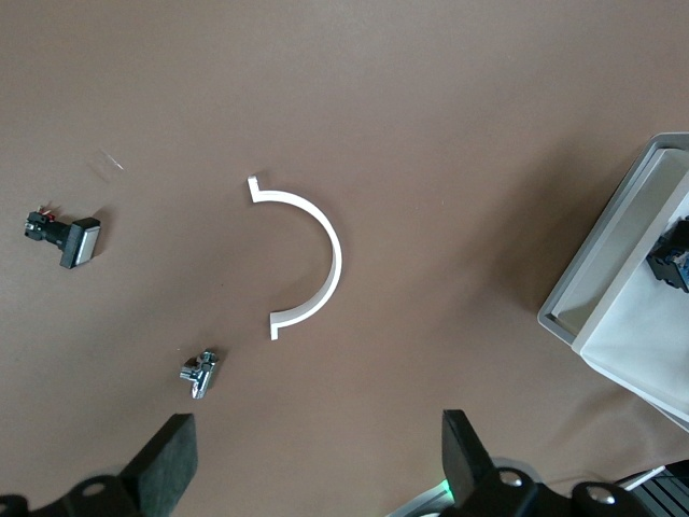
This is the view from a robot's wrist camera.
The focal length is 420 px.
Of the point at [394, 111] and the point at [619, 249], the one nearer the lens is the point at [394, 111].
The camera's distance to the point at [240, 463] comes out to 22.6 in.
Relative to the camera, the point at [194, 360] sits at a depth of 20.1 in.
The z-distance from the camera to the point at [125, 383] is 19.9 in.
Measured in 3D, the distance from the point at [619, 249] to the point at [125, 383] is 25.4 in.
